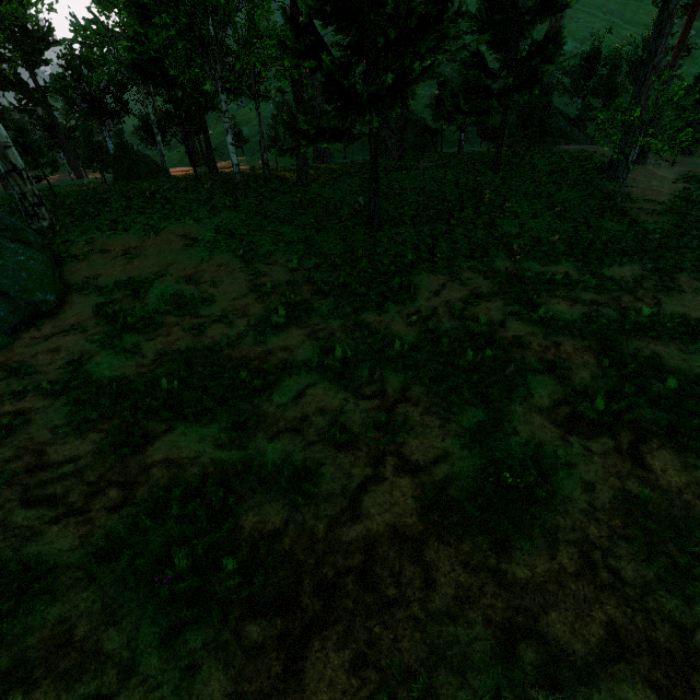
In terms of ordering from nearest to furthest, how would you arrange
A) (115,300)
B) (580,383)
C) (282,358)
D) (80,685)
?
(80,685) < (580,383) < (282,358) < (115,300)

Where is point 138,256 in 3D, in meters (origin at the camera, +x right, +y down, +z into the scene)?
(-8.74, -3.86, 14.45)

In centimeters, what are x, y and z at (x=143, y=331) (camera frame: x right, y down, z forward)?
(-626, -55, 1063)

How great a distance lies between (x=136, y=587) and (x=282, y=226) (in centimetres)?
1484

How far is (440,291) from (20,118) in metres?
71.9

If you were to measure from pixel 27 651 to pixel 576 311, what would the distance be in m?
12.8

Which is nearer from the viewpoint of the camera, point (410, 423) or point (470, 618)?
point (470, 618)

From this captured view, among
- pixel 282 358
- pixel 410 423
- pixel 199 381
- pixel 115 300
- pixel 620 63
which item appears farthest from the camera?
pixel 620 63

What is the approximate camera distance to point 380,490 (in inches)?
226

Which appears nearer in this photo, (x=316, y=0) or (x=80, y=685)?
(x=80, y=685)

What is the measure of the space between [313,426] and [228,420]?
1865 mm

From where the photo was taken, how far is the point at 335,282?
13.1 m

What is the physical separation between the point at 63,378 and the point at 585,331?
1341 centimetres

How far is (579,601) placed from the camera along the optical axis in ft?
13.9

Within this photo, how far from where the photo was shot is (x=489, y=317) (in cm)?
1033

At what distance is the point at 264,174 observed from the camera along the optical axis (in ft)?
73.7

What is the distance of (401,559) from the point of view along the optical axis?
4.80 m

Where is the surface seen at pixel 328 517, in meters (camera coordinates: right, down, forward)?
(-0.33, 2.58, 5.39)

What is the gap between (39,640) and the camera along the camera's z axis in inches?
160

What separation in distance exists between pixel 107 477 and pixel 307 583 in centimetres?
407

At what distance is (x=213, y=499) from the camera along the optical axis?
5629 millimetres

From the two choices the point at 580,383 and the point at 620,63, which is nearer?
the point at 580,383

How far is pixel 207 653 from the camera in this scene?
4027mm
